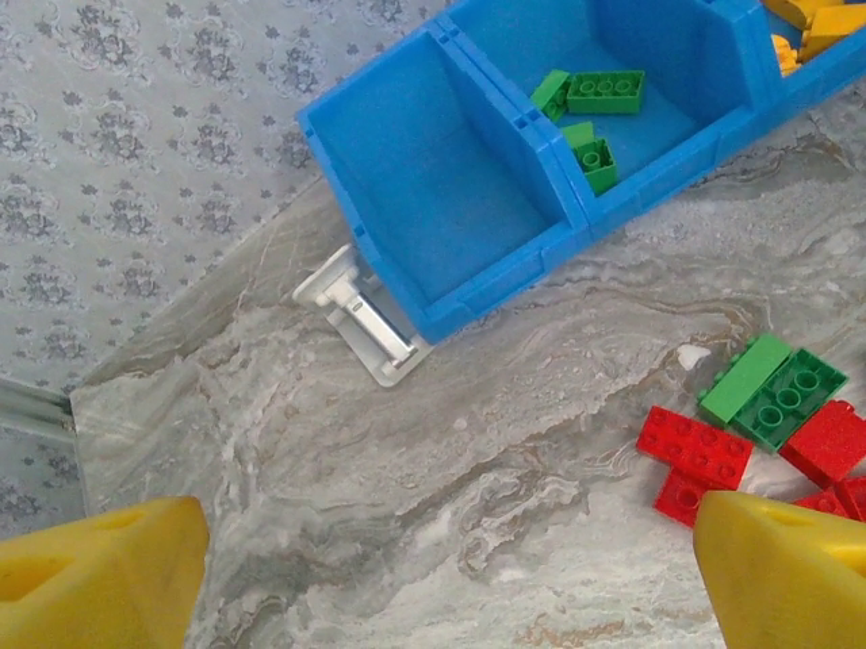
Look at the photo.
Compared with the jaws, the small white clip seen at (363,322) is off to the left.
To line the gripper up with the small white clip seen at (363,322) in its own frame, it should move 6.7 centimetres to the left and 11.3 centimetres down.
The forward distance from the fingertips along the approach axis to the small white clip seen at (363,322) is 32.3 centimetres.
